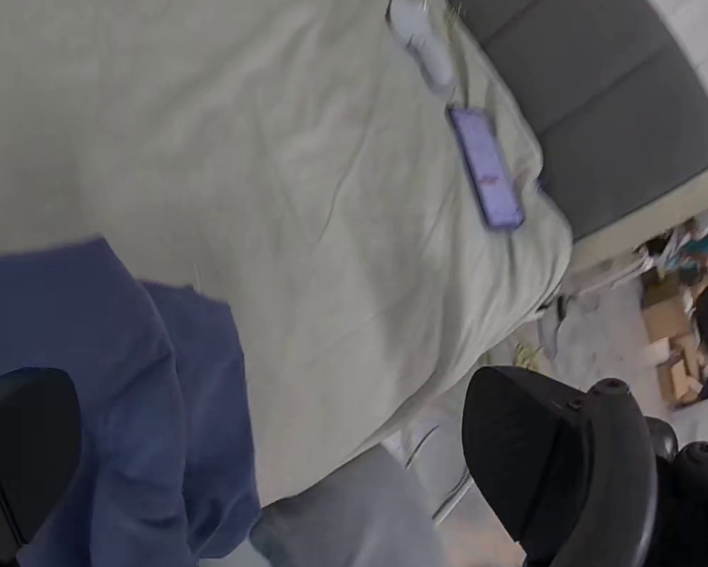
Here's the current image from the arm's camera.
- How far is the spot at pixel (372, 67) from where the picture was taken in cm?
- 38.4cm
- What's the depth to the spot at pixel (265, 290) in cm?
- 24.5cm
- From where this photo was taken, how far away is the spot at pixel (562, 349) in cm?
- 179.9cm
- From where this photo was taken, how far away is the spot at pixel (491, 479) in cm?
- 9.2cm
